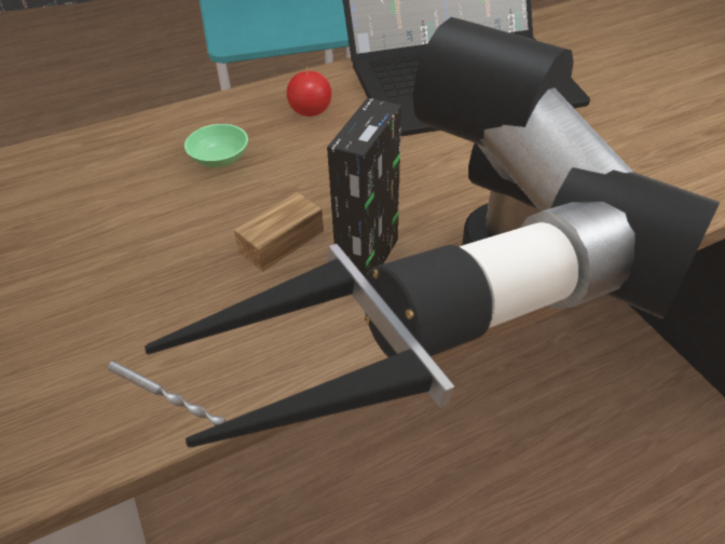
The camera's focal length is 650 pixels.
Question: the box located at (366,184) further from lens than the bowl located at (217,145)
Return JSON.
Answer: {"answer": false}

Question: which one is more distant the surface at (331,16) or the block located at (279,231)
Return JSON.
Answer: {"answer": "surface at (331,16)"}

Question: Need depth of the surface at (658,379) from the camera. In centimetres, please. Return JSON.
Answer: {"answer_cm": 158.5}

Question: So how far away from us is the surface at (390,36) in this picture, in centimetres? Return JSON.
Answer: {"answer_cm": 104.4}

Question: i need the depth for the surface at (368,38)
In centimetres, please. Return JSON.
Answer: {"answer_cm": 103.8}

